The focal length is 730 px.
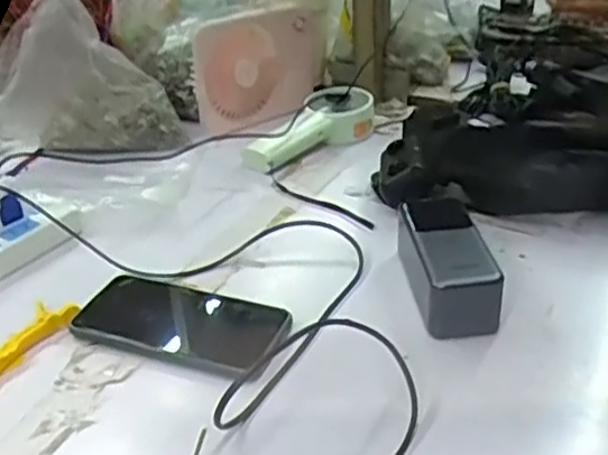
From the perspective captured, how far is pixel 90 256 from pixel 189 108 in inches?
12.83

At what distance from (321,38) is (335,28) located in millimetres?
30

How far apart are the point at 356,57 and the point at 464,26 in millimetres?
205

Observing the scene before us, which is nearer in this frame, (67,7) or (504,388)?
(504,388)

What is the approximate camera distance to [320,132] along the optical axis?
0.811 meters

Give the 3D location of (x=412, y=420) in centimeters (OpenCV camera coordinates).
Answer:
(6.8, 12.2, 45.5)

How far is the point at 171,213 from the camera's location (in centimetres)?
70.7

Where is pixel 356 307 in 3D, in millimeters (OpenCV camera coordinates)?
(42, 65, 589)

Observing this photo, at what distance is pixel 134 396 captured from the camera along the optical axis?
1.639ft

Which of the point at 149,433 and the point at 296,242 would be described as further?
the point at 296,242

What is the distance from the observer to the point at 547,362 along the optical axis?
50.9cm

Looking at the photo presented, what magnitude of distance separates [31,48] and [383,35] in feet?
1.323

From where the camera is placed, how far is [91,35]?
79.2 centimetres

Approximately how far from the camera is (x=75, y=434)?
47.3 centimetres

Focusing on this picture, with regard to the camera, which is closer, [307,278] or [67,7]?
[307,278]

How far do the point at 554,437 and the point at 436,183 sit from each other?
290 mm

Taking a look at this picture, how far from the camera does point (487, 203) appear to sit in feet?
2.235

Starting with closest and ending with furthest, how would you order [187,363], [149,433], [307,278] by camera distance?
1. [149,433]
2. [187,363]
3. [307,278]

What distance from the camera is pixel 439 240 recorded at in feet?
1.836

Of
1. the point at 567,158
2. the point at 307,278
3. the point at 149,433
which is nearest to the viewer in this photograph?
the point at 149,433

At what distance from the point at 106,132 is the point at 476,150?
1.342 ft

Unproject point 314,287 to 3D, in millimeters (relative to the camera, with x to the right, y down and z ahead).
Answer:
(9, 51, 620)

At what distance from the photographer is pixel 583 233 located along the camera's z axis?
0.646m
